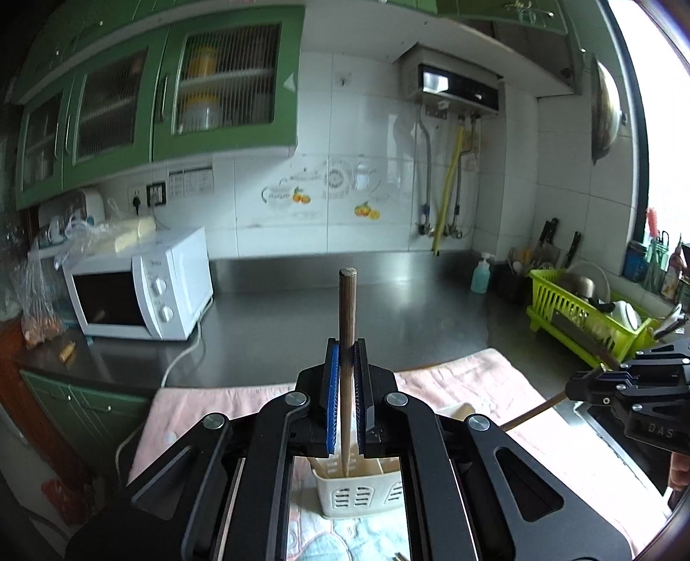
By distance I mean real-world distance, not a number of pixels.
the spot at pixel 477,221 → the spot at pixel 472,130 length: 16 in
the spot at pixel 274,338 → the spot at pixel 535,170 length: 47 in
the spot at pixel 389,358 → the spot at pixel 412,234 length: 23 in
lens-to-spot at pixel 535,170 distance: 34 in
estimated depth of the spot at pixel 389,358: 24 in
camera range to the spot at pixel 127,260: 19 in
